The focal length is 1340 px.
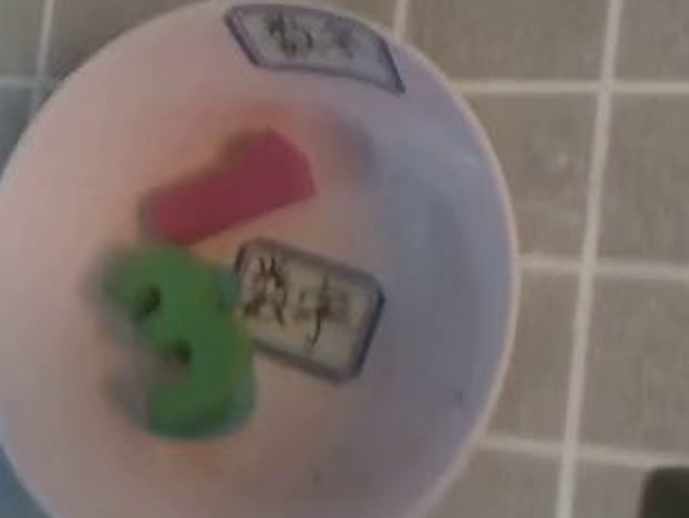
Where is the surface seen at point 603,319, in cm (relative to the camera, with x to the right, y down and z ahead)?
(5.6, 1.3, 29.9)

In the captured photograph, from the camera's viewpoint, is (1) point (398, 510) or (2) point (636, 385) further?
(2) point (636, 385)

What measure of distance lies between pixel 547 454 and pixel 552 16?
0.325 ft

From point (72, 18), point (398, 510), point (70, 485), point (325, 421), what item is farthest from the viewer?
point (72, 18)

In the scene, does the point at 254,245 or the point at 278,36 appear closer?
the point at 278,36

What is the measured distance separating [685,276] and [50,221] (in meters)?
0.142

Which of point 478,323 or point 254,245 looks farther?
point 254,245

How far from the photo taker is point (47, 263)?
31.2 cm

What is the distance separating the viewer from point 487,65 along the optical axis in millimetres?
317

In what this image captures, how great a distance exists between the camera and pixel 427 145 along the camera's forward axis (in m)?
0.303

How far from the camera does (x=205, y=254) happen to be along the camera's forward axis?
0.328 meters

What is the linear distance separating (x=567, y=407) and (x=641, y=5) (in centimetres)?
9.0

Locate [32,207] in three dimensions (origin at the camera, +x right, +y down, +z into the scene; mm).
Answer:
(-72, -12, 304)

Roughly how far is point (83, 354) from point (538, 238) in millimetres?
111

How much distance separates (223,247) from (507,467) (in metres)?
0.086

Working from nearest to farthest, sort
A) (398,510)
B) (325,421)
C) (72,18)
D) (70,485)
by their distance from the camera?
(398,510) → (70,485) → (325,421) → (72,18)

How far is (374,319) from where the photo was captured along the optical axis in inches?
12.31

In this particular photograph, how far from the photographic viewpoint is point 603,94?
0.307 meters

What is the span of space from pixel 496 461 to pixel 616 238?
5.5cm

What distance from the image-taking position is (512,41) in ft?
1.036

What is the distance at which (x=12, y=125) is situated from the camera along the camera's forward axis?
35.4 cm

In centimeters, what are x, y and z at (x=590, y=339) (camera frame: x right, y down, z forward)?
(5.3, 1.8, 29.9)

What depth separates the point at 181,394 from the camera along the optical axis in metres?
0.300
